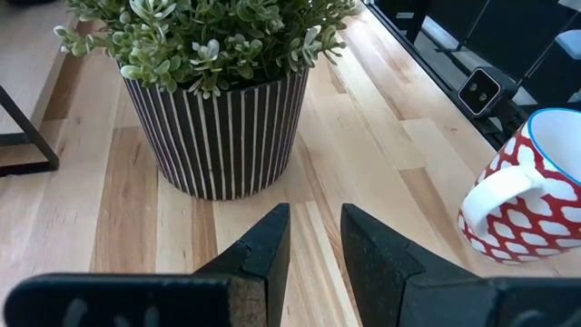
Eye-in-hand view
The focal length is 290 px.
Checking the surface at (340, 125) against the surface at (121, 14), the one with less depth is the surface at (121, 14).
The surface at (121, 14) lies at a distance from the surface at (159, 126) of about 0.072 metres.
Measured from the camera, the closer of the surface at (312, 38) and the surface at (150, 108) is the surface at (312, 38).
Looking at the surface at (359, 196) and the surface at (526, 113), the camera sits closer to the surface at (359, 196).
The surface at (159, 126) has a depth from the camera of 0.192 metres.
